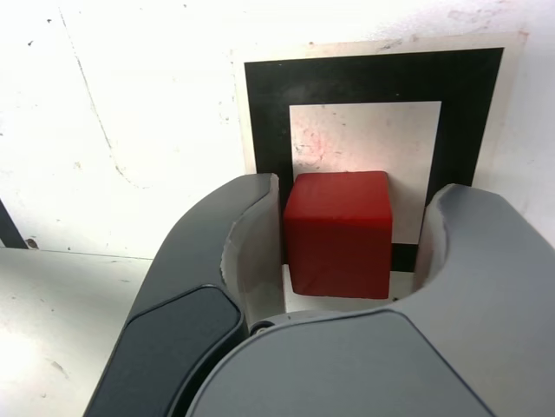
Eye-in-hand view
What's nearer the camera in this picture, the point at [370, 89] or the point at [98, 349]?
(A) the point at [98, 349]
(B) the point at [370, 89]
B
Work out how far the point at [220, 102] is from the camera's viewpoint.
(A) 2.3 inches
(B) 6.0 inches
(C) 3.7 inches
B
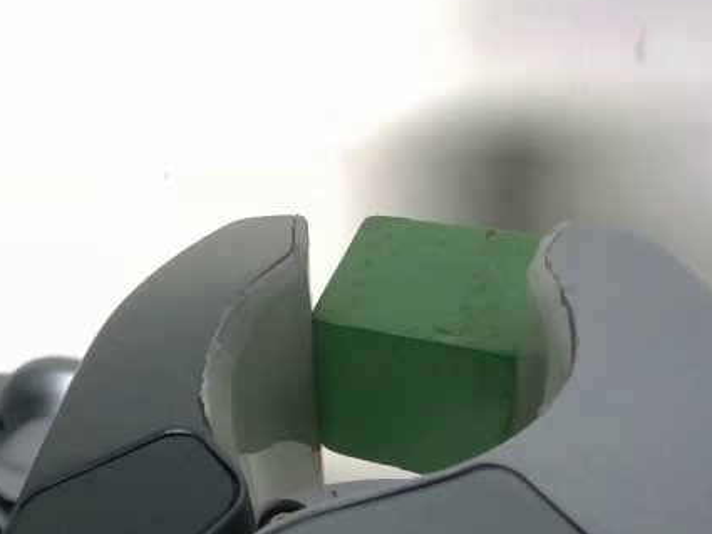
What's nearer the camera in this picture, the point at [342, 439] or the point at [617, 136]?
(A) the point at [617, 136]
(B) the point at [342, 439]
B
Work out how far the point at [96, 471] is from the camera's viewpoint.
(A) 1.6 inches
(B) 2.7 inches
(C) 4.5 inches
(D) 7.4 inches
B
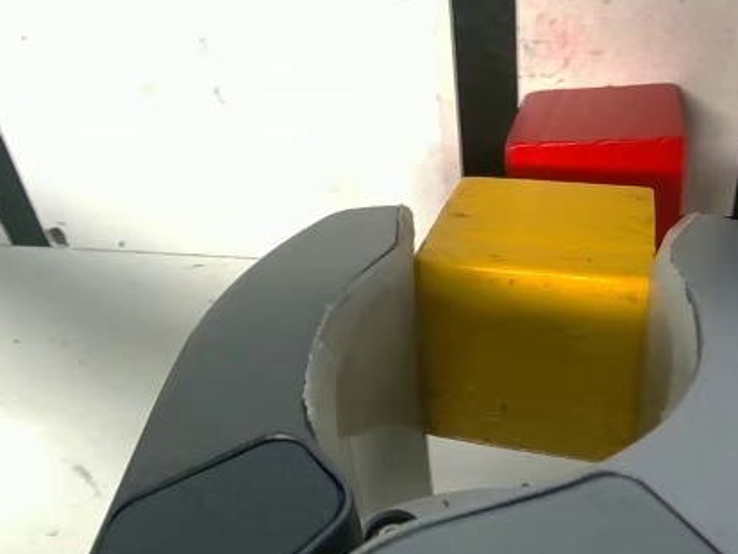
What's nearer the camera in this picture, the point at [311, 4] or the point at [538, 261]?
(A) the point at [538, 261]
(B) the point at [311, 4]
A
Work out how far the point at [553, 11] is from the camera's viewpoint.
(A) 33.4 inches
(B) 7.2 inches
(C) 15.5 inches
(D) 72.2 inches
B
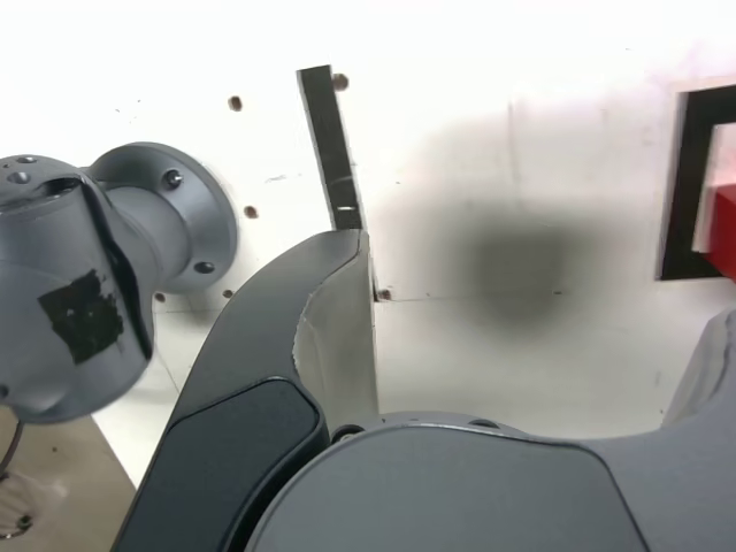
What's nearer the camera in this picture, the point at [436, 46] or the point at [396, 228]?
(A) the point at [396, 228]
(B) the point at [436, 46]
B
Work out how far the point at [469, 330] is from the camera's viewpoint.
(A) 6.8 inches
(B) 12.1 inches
B
